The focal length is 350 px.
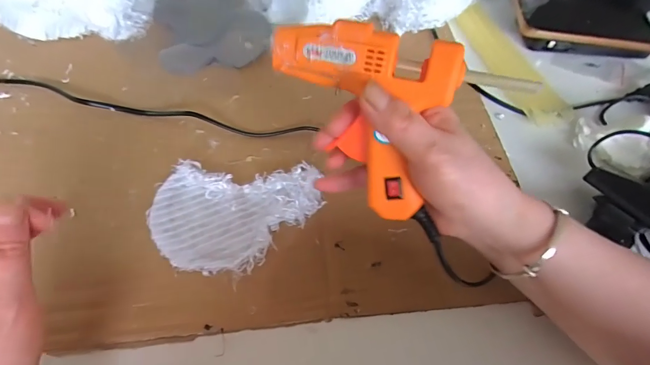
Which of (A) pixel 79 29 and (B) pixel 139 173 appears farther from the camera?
(A) pixel 79 29

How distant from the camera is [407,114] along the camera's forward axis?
19.6 cm

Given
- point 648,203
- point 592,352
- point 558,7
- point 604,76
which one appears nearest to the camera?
point 592,352

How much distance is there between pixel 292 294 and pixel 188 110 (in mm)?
208

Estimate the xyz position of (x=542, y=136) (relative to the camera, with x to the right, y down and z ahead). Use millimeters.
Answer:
(233, -50, 380)

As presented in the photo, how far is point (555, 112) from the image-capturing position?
384 millimetres

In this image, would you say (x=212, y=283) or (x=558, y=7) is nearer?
(x=212, y=283)

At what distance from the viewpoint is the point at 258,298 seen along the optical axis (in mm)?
265

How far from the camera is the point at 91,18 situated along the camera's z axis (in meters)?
0.39

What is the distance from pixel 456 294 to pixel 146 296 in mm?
229

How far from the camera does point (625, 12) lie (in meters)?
0.48

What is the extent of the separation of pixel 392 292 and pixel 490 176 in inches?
4.72

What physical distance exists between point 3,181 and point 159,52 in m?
0.19

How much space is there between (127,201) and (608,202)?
1.349 ft

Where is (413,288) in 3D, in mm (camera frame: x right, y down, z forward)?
(69, 82, 274)

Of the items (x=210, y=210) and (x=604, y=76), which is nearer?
(x=210, y=210)

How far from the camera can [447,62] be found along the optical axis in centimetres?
19.4

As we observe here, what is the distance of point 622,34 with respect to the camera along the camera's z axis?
0.48 m

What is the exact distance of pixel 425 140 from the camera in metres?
0.20

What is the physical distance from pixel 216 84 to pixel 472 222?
287mm

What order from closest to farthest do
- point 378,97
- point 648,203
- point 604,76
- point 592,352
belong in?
point 378,97 < point 592,352 < point 648,203 < point 604,76

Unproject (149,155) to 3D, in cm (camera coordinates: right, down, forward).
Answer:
(-16.0, -2.4, 32.2)

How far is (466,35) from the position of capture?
45.2cm
